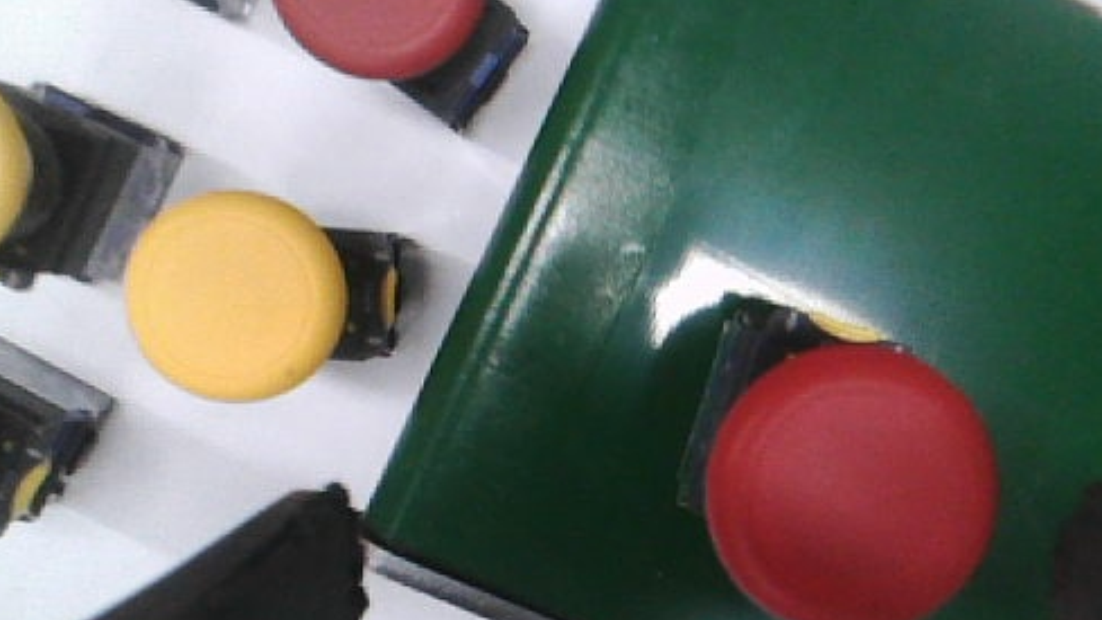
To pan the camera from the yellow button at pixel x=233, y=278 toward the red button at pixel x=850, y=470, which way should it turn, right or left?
Right
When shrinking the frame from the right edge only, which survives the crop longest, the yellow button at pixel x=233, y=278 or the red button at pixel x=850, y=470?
The yellow button
